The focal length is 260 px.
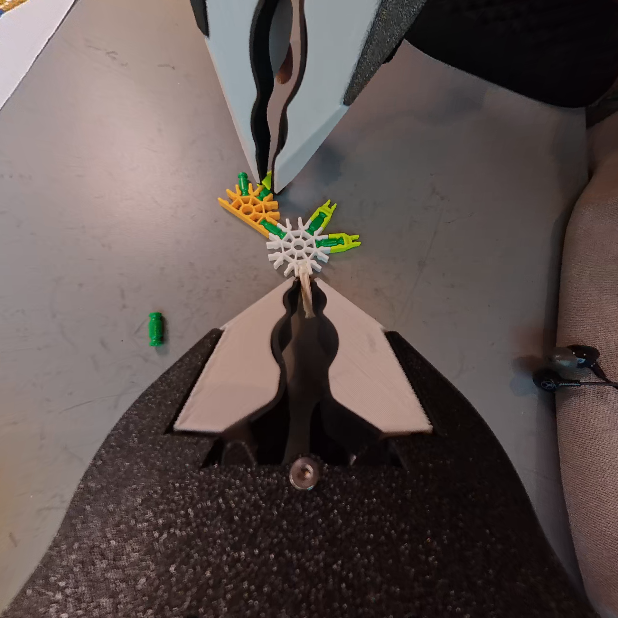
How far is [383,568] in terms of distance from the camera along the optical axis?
4.1 cm

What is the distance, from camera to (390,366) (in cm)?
8.2

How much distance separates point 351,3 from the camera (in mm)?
86

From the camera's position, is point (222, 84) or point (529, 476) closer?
point (222, 84)

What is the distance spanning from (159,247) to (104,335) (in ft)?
0.187

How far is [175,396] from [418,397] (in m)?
0.068

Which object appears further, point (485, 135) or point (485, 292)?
point (485, 135)

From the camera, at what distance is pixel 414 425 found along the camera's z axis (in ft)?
0.214

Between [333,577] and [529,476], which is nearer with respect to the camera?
[333,577]

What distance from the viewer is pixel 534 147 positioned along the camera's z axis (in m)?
0.194

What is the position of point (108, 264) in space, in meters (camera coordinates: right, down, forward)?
(-0.114, -0.025, 0.148)

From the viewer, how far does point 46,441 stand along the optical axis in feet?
0.410

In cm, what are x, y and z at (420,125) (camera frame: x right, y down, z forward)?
(8.2, -13.4, 19.0)

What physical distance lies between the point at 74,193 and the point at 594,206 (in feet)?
1.075

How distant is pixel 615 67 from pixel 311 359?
1.028 feet

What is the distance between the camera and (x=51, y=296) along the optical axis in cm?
14.1

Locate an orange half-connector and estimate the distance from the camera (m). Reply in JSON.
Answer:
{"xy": [249, 209], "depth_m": 0.160}

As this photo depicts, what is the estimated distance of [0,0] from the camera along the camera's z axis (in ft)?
0.598
